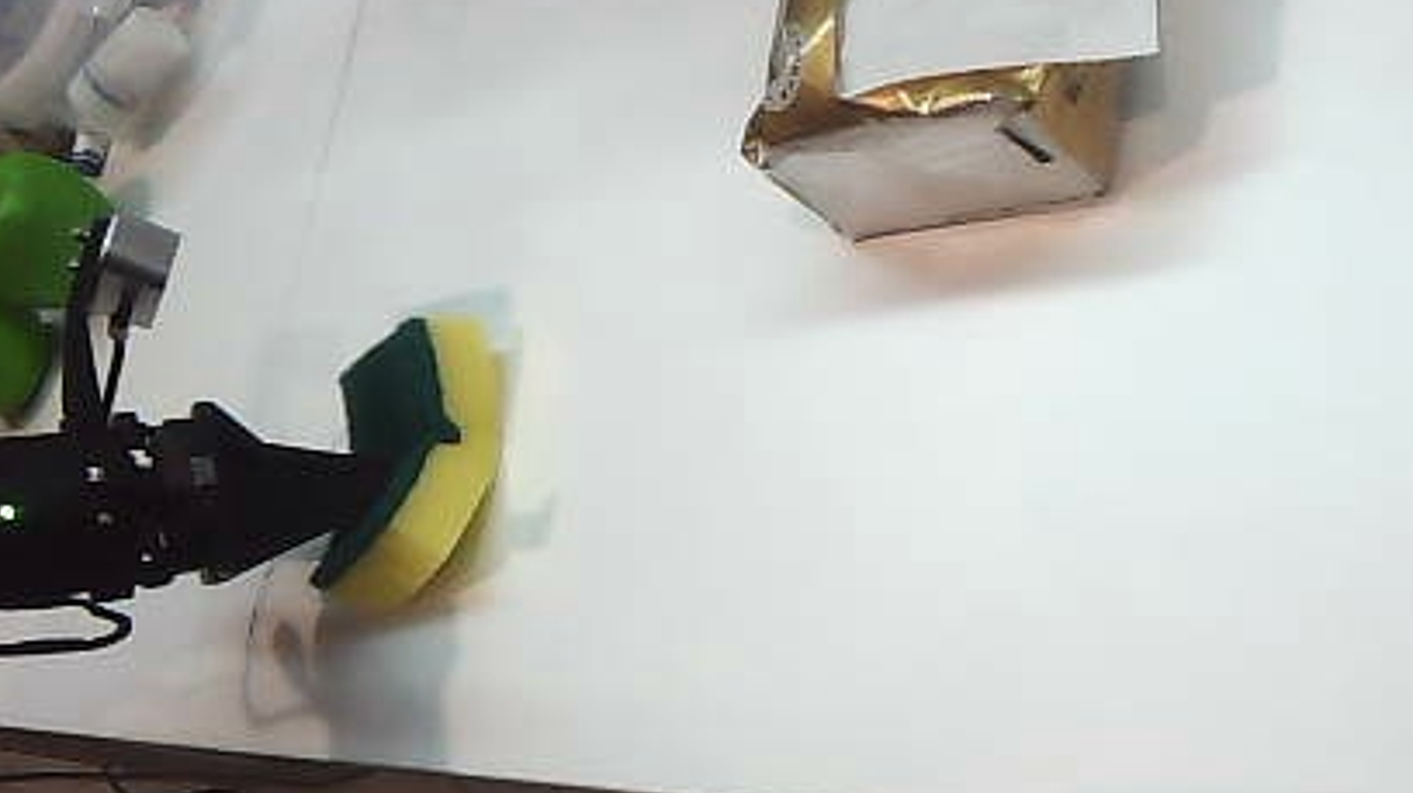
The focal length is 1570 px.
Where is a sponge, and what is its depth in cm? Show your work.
Location: (420, 396)
Endpoints: (394, 607), (435, 315)
Apparent span = sqrt((435 - 394)^2 + (607 - 315)^2) = 295 px
True span ≈ 11.4 cm
Distance from the camera = focal length * true span / apparent span = 1570 * 11.4 / 295 = 60.7 cm
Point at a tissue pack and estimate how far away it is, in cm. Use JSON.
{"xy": [961, 147], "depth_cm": 42.5}
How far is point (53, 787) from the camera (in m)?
2.34
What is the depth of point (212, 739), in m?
0.67
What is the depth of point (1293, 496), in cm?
37.6
